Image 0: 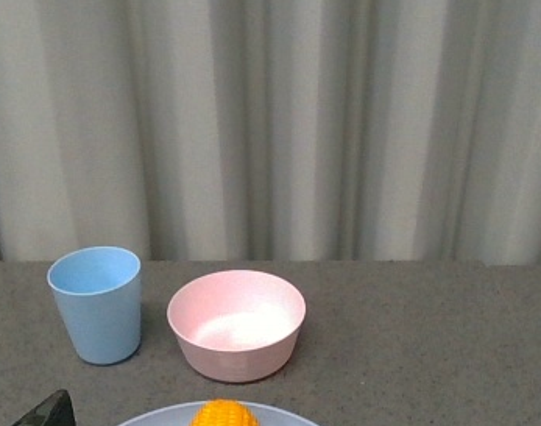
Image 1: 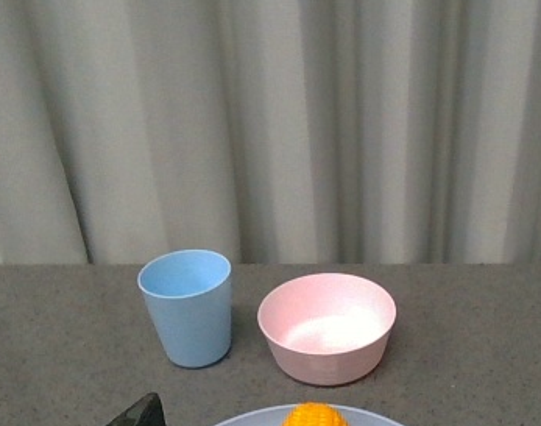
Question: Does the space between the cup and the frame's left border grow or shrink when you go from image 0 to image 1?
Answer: Grow

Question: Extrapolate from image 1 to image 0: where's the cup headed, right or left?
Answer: Left

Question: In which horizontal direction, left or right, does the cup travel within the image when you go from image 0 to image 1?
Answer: Right

